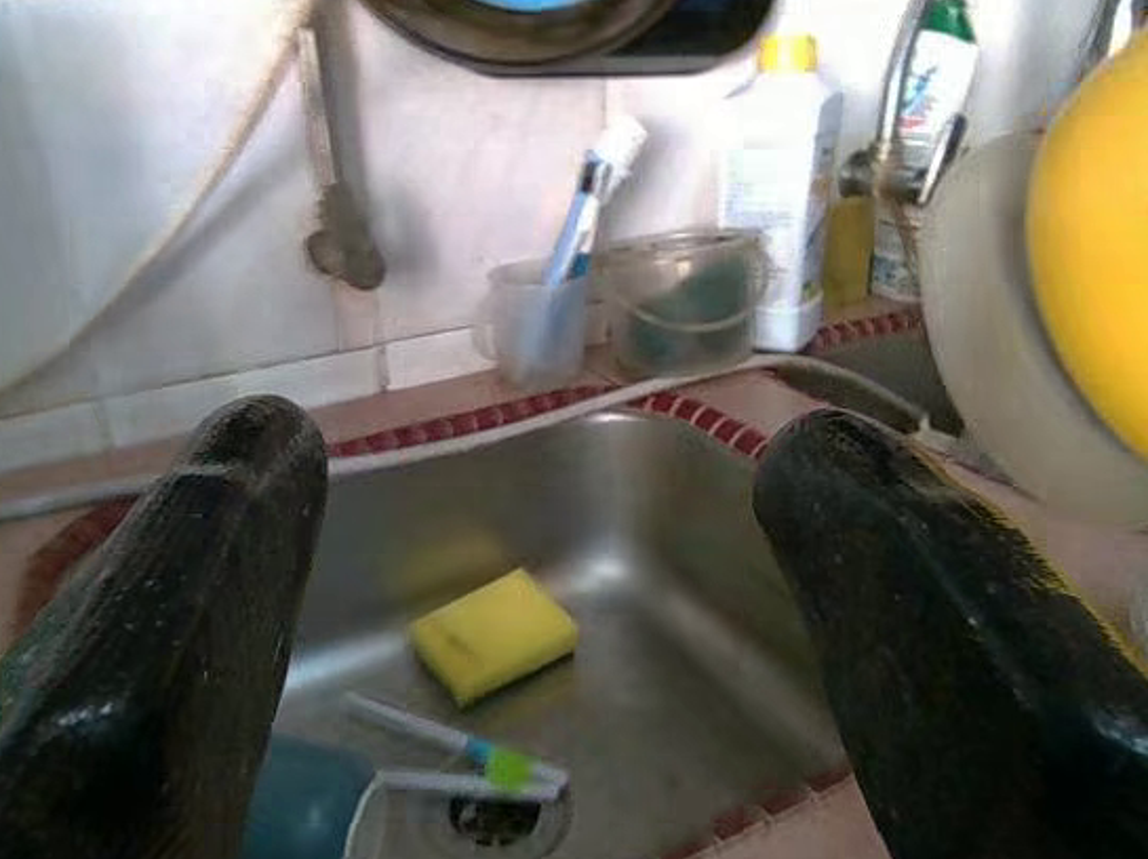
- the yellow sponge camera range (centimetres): 55.9
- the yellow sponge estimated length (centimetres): 9.5
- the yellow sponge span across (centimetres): 6.5
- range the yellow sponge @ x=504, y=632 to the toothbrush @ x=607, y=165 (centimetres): 31.2
